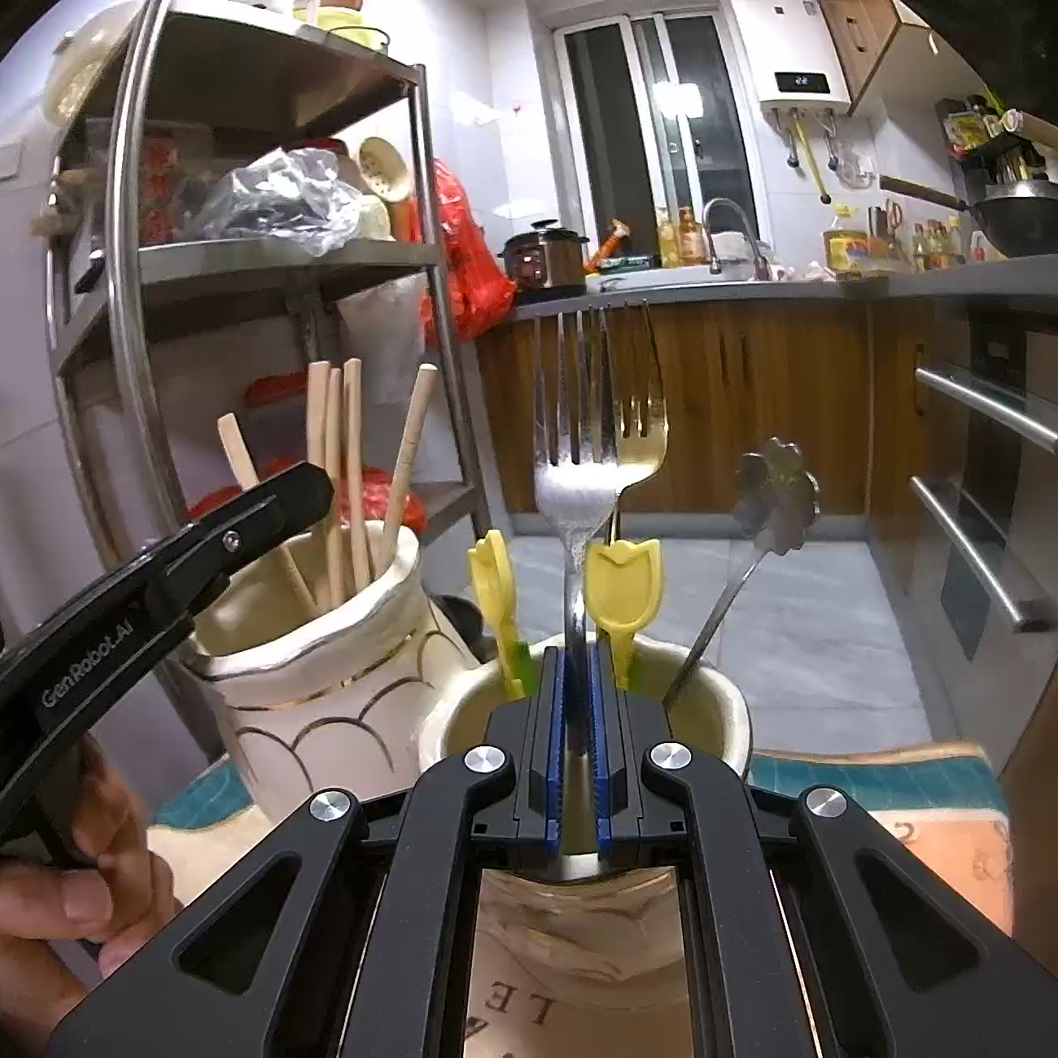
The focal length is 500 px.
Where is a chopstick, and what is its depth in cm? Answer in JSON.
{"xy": [228, 427], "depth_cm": 15.0}
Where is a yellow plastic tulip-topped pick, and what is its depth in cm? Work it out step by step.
Position in the image: (621, 574)
Edge pixels: (592, 614), (655, 614)
Size in the image = 655 - 592 = 63 px
Actual size ≈ 1.5 cm
Distance from the camera = focal length × actual size / size in the image = 500 × 1.5 / 63 = 11.9 cm
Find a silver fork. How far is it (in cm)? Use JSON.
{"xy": [576, 490], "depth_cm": 13.6}
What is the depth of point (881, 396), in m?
1.116
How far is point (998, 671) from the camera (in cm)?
48.3
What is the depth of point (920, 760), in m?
0.203
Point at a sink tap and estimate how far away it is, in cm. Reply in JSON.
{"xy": [762, 262], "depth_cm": 150.4}
